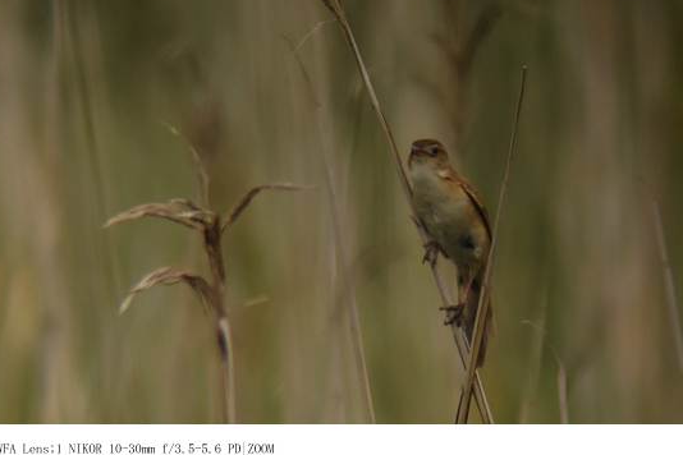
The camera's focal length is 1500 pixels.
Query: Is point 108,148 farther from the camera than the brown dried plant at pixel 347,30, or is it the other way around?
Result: point 108,148
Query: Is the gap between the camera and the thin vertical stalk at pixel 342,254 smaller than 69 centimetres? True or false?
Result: false
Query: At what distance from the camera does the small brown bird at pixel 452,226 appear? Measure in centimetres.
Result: around 90.3 centimetres
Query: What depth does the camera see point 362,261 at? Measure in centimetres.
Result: around 105.3 centimetres
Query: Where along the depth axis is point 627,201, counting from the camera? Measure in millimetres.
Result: around 1102 millimetres
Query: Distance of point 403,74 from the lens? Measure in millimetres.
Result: around 1110 millimetres
